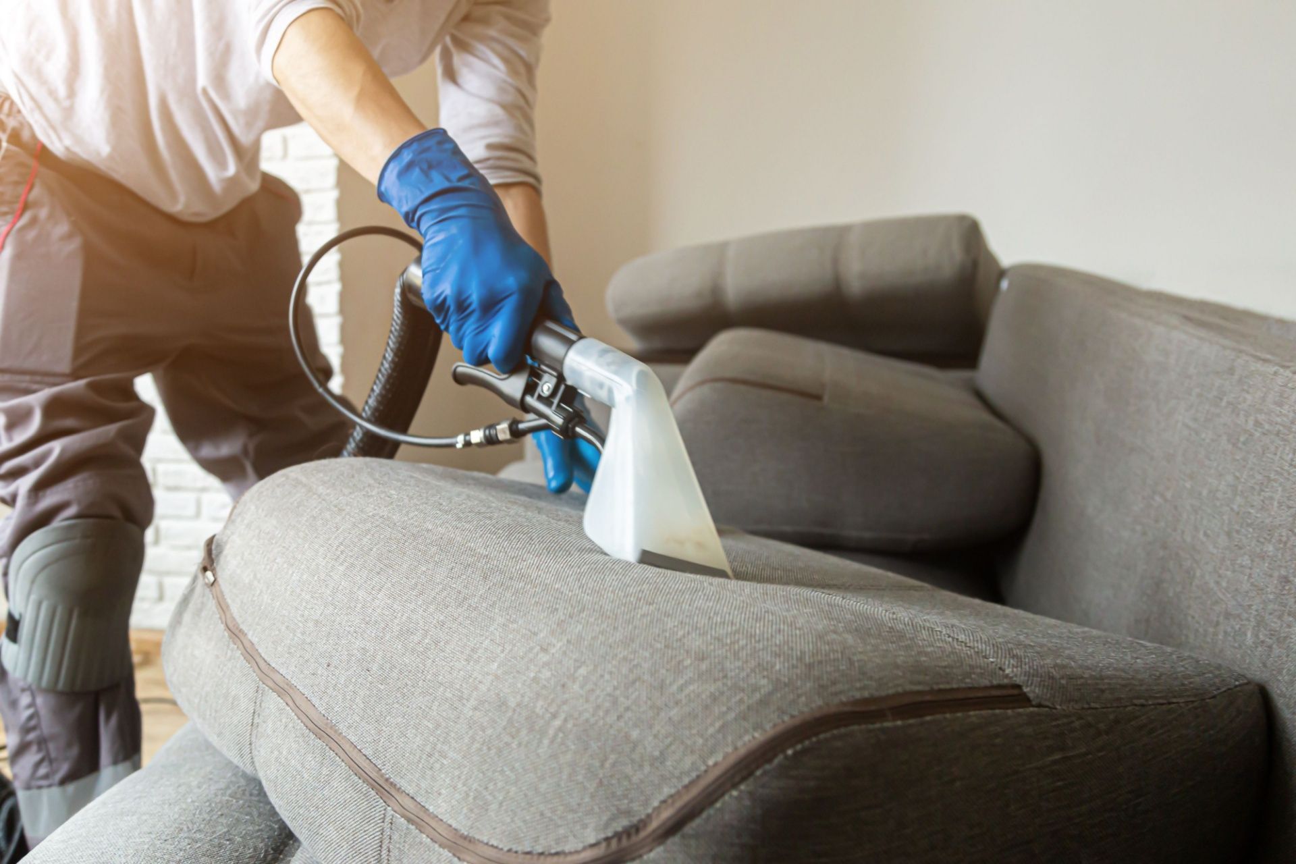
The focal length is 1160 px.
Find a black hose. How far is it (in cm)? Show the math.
Position in the image: (399, 368)
Edges: (301, 272), (601, 448)
Apparent span = √((601 − 301)² + (448 − 272)²) = 348 px
Actual span ≈ 33.4 cm
Depth = focal length × actual span / apparent span = 1160 × 33.4 / 348 = 111.3 cm
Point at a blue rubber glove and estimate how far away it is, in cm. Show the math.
Position in the image: (470, 253)
Edges: (410, 139), (521, 356)
Apparent span = √((521 − 410)² + (356 − 139)²) = 244 px
Actual span ≈ 18.4 cm
Depth = focal length × actual span / apparent span = 1160 × 18.4 / 244 = 87.5 cm
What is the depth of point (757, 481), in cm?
125.8
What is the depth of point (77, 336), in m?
1.107
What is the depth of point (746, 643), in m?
0.558
